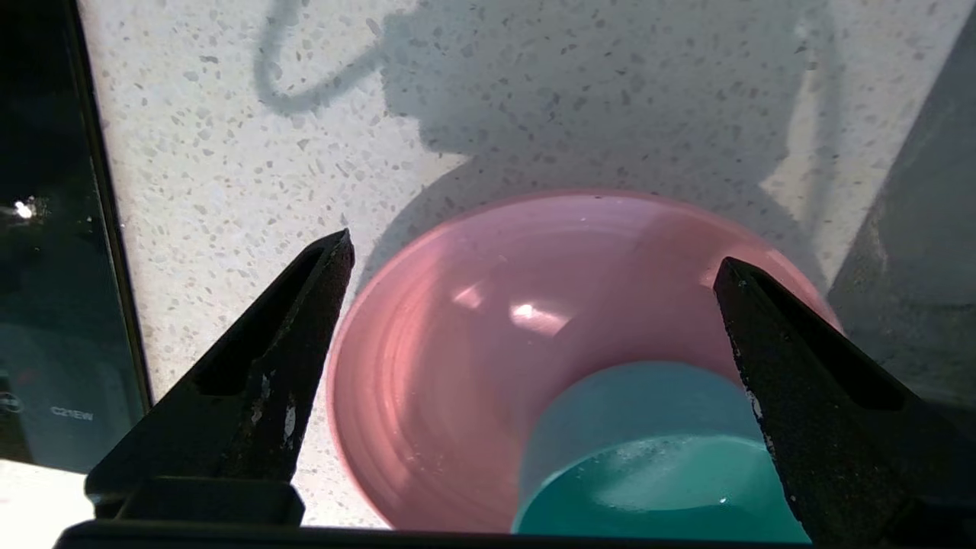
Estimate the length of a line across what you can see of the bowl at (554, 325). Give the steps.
True size ≈ 16.3 cm
Edge pixels: (343, 460), (724, 218)
Size in the image = sqrt((724 - 343)^2 + (460 - 218)^2) = 451 px
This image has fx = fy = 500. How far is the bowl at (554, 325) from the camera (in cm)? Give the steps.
Distance from the camera = focal length * true size / size in the image = 500 * 16.3 / 451 = 18.1 cm
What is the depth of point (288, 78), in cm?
15.9
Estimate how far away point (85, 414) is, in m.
0.242
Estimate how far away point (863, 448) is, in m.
0.081
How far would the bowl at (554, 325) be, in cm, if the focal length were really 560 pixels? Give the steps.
Distance from the camera = focal length * true size / size in the image = 560 * 16.3 / 451 = 20.2 cm
